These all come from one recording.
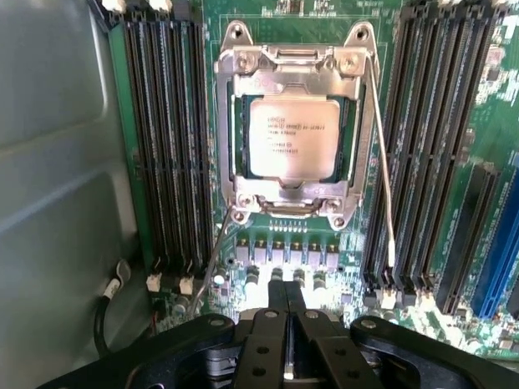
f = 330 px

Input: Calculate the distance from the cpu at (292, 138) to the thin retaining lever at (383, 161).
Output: roughly 1.8 inches
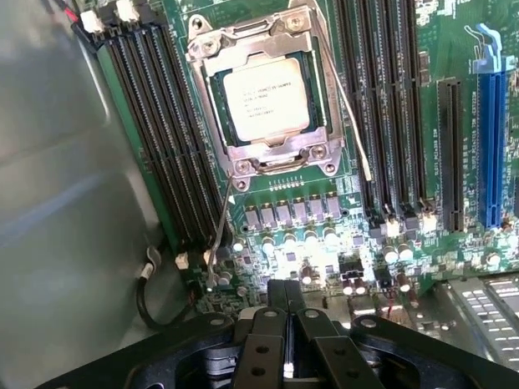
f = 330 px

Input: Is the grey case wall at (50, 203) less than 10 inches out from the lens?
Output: yes
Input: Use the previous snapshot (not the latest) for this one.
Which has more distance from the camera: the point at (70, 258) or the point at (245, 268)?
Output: the point at (245, 268)
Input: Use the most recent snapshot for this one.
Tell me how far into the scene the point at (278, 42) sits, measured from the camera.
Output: roughly 6.7 inches
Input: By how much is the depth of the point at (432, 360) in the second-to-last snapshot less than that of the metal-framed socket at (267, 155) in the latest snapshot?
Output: 4.4 inches
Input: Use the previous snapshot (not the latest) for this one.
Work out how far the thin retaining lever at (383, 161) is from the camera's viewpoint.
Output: roughly 6.3 inches
